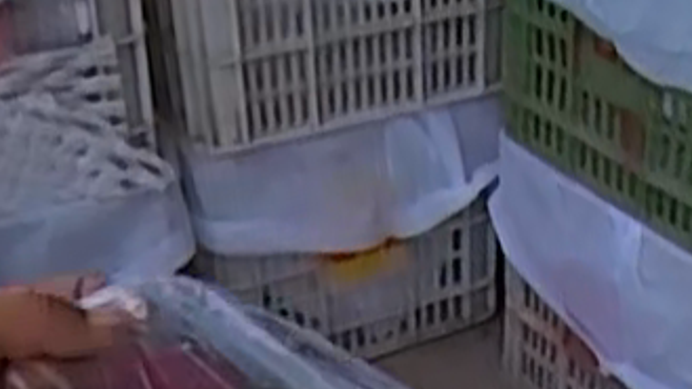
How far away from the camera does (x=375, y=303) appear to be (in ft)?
5.418

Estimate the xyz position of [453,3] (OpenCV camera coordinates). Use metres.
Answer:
(0.111, -0.199, 1.421)

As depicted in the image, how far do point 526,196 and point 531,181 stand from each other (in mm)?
29

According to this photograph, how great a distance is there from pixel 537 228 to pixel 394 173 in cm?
16.5

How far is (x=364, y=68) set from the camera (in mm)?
1457

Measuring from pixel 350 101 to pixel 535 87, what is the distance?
0.726 feet

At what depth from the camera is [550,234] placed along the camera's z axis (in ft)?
4.682

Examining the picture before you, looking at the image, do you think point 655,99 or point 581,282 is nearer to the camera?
point 655,99

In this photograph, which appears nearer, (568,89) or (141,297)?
(141,297)

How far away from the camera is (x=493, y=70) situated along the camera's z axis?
4.908 feet

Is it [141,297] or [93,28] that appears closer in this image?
[141,297]

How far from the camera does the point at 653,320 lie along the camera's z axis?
4.144ft

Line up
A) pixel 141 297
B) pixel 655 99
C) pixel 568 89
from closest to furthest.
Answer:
pixel 141 297
pixel 655 99
pixel 568 89

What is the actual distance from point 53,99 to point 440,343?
58.5 cm

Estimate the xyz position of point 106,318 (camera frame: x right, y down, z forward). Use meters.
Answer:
(-0.092, 0.048, 0.549)

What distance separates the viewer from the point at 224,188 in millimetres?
1475

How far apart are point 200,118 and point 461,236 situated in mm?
344

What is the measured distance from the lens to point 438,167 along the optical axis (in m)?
1.489

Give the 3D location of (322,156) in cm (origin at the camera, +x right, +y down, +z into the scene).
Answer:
(-2.4, -4.0, 146.5)

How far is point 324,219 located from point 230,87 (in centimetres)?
18.7

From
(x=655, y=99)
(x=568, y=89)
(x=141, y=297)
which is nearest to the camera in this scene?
(x=141, y=297)

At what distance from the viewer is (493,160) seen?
150.2 cm

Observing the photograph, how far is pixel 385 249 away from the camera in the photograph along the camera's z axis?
157.3cm
